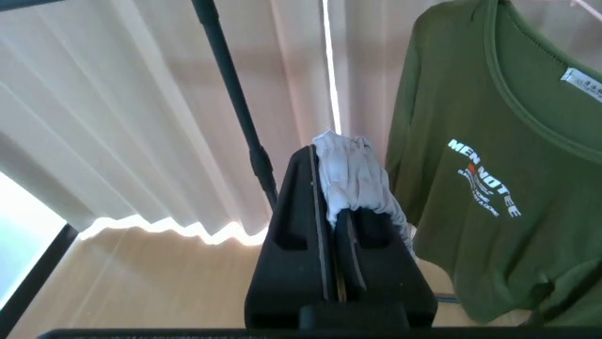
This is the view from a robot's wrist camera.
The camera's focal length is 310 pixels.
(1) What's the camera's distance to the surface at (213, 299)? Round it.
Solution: From where the picture was taken, the surface at (213, 299) is about 113 cm away.
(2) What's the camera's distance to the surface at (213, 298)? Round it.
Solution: From where the picture was taken, the surface at (213, 298) is about 113 cm away.
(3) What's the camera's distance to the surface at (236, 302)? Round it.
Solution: From where the picture was taken, the surface at (236, 302) is about 112 cm away.
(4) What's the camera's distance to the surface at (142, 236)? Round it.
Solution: From where the picture was taken, the surface at (142, 236) is about 137 cm away.
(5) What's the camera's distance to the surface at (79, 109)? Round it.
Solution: From where the picture was taken, the surface at (79, 109) is about 79 cm away.
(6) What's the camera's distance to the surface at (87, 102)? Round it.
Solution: From where the picture was taken, the surface at (87, 102) is about 76 cm away.
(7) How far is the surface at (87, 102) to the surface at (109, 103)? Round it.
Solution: The distance from the surface at (87, 102) to the surface at (109, 103) is 6 cm.
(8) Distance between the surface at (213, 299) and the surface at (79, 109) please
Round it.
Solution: The vector from the surface at (213, 299) to the surface at (79, 109) has a length of 77 cm.
